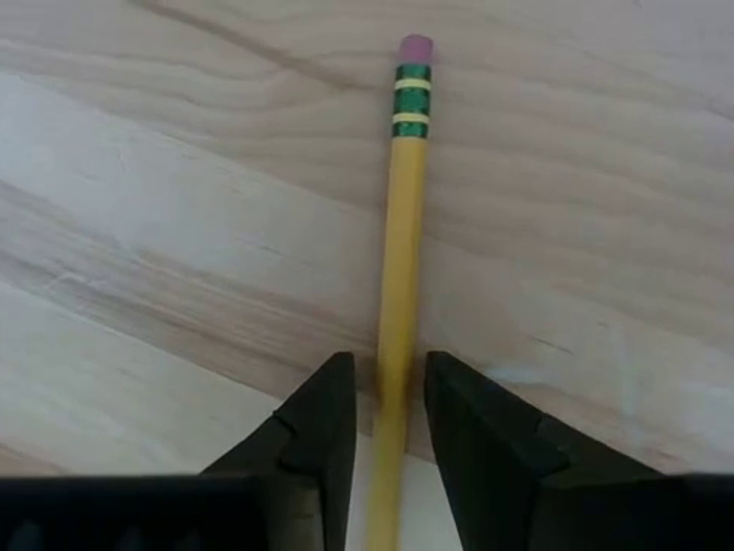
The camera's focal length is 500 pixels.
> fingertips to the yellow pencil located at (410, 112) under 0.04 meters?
No
